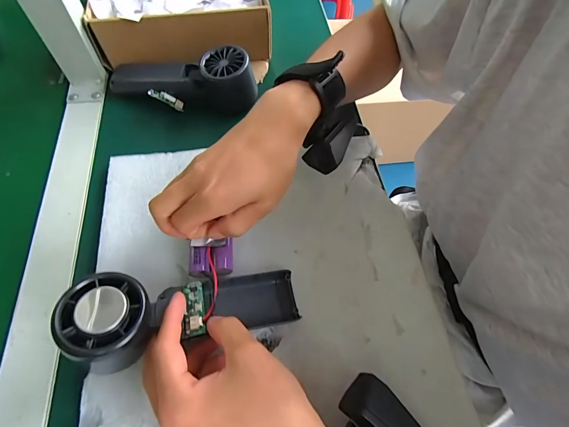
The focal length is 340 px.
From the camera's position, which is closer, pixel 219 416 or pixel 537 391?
pixel 219 416

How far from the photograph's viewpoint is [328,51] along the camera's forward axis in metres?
0.32

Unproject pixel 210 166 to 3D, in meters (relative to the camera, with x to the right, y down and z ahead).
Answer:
(-0.055, -0.036, 0.249)

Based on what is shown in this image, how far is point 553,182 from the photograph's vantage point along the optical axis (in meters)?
0.20

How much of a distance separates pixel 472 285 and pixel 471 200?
0.07 m

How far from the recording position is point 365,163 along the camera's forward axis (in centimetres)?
36.3

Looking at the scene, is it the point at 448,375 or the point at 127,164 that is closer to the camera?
the point at 448,375

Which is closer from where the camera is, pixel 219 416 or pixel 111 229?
pixel 219 416

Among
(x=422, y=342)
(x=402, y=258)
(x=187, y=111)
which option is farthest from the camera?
(x=187, y=111)

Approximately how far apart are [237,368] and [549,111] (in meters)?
0.24

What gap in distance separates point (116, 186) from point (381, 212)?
25.8 cm

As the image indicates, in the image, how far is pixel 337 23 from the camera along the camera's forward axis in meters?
1.11

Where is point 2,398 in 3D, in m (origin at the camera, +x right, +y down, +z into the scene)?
(-0.205, 0.133, 0.262)

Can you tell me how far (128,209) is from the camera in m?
0.32

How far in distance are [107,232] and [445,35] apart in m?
0.35

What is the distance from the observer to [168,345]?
0.718 ft

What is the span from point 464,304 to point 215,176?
249 mm

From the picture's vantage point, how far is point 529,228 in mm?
218

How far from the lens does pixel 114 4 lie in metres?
0.37

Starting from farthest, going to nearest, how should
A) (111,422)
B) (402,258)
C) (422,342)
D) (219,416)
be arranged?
(402,258) > (422,342) > (111,422) > (219,416)

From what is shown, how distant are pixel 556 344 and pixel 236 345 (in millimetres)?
205

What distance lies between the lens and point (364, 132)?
378 millimetres

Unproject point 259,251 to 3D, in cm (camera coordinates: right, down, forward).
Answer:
(-2.2, 3.3, 30.5)
